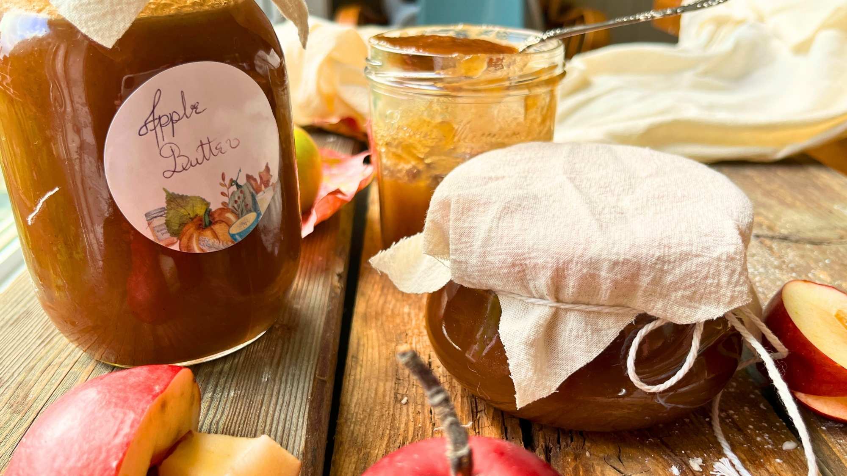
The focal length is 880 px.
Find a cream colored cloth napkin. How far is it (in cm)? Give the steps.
Pixel: (581, 247)
Endpoints: (371, 261), (747, 237)
Size in the image = √((747 - 371)² + (261 - 237)²) = 377 px
Real size ≈ 10.5 cm
Distance = focal length × real size / size in the image = 880 × 10.5 / 377 = 24.5 cm
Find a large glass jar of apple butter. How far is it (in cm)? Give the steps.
Pixel: (591, 381)
Endpoints: (433, 345), (723, 386)
Size in the image = √((723 - 433)² + (386 - 345)²) = 293 px
Real size ≈ 8.5 cm
Distance = focal length × real size / size in the image = 880 × 8.5 / 293 = 25.5 cm
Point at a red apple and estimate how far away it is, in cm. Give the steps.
Pixel: (111, 424)
Endpoints: (6, 470), (199, 390)
Size in the image = √((199 - 6)² + (470 - 390)²) = 209 px
Real size ≈ 5.3 cm
Distance = focal length × real size / size in the image = 880 × 5.3 / 209 = 22.3 cm
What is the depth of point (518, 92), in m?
0.34
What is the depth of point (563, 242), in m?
0.24
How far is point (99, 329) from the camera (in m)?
0.27
